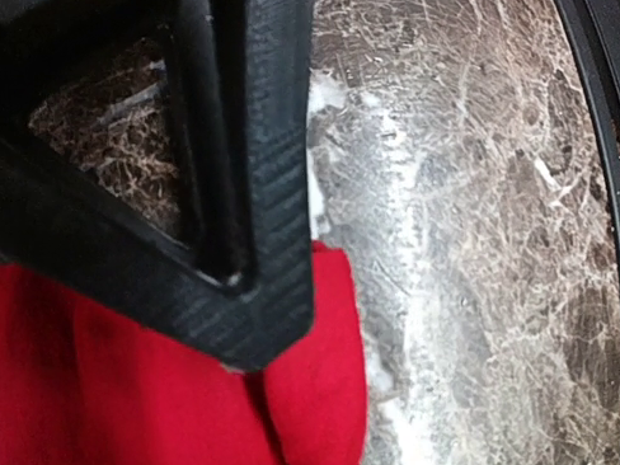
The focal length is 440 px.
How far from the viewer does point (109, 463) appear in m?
0.085

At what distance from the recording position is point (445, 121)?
0.115 meters

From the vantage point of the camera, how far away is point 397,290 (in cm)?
10.6

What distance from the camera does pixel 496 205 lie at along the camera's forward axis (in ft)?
0.370

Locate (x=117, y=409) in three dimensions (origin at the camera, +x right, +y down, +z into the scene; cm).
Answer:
(-4.5, 4.0, 8.8)

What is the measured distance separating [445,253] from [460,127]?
0.036 meters

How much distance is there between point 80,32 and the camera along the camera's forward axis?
0.067 m

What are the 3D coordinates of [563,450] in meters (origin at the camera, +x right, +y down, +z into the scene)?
(0.076, 0.064, 0.104)

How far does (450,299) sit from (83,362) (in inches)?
3.61

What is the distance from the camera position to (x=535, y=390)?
0.347 feet

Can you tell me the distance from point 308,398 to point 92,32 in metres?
0.083

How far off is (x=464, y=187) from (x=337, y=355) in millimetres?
58

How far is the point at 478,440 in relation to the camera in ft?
0.333

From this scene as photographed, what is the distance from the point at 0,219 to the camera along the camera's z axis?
4.1cm

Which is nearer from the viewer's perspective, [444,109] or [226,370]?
[226,370]

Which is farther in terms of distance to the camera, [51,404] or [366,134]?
[366,134]

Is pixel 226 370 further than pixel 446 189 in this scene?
No

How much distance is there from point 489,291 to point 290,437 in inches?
2.50

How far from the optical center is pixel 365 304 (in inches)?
4.10

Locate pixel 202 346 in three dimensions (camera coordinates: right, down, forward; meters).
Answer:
(-0.016, 0.017, 0.062)

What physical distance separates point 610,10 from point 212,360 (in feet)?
0.639
